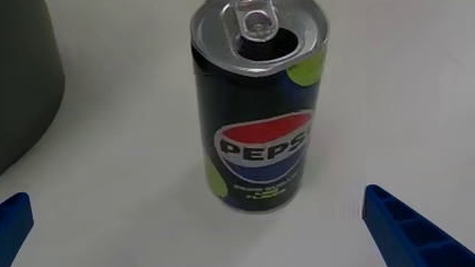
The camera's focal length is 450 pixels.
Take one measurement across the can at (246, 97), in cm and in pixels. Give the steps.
True size ≈ 4.8 cm
Endpoints: (198, 97), (317, 97)
Apparent size = 317 - 198 = 119 px
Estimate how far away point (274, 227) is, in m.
0.223
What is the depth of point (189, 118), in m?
0.275
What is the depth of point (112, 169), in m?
0.254
